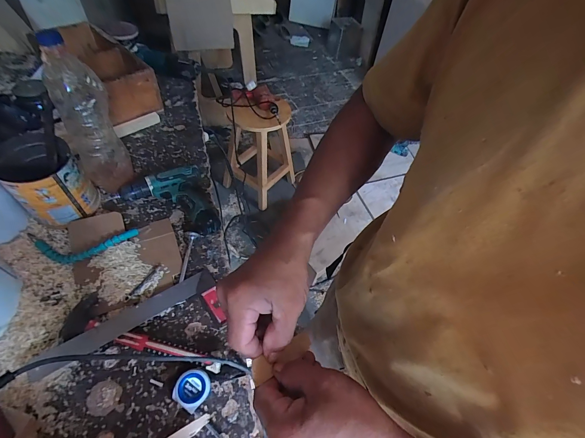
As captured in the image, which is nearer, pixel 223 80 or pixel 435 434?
pixel 435 434

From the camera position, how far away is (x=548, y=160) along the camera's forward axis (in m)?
0.14

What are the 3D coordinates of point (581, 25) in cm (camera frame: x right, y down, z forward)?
(13.5, -9.1, 13.3)

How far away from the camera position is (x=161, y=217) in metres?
0.66

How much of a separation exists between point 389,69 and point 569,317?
0.865 ft

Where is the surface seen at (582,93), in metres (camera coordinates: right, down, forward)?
(0.131, -0.057, 0.129)

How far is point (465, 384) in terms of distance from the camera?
0.20 m

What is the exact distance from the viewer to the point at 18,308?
0.50m

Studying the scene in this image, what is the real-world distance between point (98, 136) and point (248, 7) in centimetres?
137.7

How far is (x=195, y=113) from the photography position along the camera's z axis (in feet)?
3.02

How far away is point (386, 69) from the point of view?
0.30 meters

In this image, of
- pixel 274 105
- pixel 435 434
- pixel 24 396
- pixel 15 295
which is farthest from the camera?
pixel 274 105

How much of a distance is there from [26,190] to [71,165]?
3.26 inches

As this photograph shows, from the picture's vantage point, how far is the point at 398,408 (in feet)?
0.83

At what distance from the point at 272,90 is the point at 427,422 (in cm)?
259.8

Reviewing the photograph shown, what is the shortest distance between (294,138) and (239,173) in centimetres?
63.0

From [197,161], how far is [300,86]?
2.05 m

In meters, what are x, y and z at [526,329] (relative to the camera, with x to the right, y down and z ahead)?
(0.125, 0.059, 0.152)

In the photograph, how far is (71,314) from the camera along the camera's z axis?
1.623 feet

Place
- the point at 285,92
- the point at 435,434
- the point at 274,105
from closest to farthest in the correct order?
the point at 435,434
the point at 274,105
the point at 285,92

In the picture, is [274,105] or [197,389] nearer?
[197,389]

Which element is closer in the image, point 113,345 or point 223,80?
point 113,345

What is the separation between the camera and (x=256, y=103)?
4.296 feet
